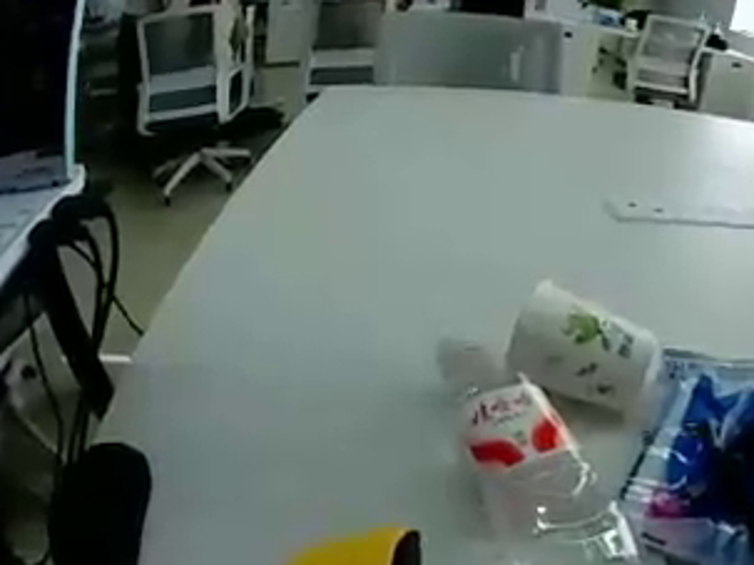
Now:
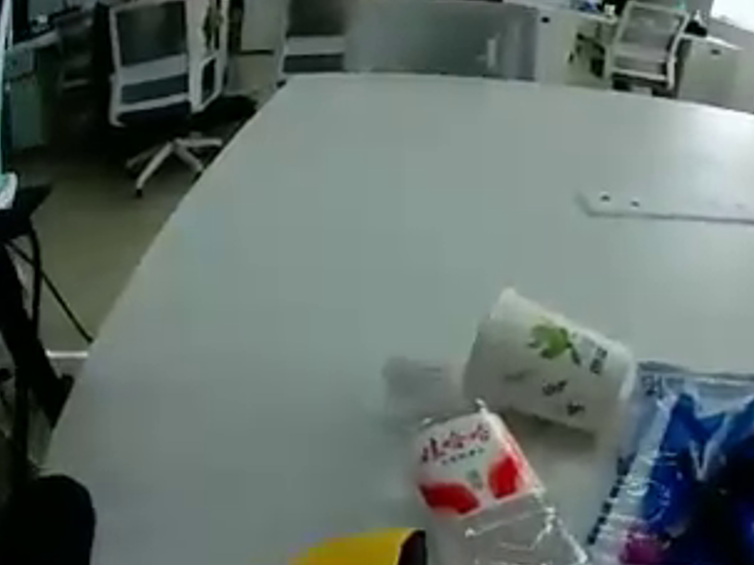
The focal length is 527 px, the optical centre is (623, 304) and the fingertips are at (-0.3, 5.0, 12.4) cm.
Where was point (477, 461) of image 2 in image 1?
[522, 422]
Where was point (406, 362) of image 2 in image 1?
[453, 341]
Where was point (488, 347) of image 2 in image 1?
[526, 337]
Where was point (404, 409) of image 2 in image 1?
[452, 381]
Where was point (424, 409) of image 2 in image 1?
[471, 380]
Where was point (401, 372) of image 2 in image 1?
[449, 349]
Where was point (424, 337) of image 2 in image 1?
[465, 325]
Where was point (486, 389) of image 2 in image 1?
[526, 368]
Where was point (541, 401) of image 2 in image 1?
[574, 382]
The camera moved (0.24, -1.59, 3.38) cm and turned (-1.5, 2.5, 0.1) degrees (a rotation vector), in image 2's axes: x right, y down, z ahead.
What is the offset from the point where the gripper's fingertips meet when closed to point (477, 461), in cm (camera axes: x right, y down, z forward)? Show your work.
Match in image 1: (522, 422)
Lens distortion: too large to triangulate
Estimated depth ~ 20.5 cm
Right of the camera ~ -6.0 cm
Down from the camera ~ 6.5 cm
Offset = (right, down, depth) - fingertips = (-6.0, 6.5, 20.5) - (-0.3, 5.0, 12.4) = (-5.7, 1.5, 8.1) cm
Is that point where the fingertips would close? no
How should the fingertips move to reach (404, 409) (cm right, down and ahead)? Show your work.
Match in image 1: (452, 381)
Lens distortion: too large to triangulate
Estimated depth ~ 26.0 cm
Right of the camera ~ -11.7 cm
Down from the camera ~ 5.6 cm
Offset = (right, down, depth) - fingertips = (-11.7, 5.6, 26.0) - (-0.3, 5.0, 12.4) = (-11.4, 0.6, 13.6) cm
Is that point where the fingertips would close? no
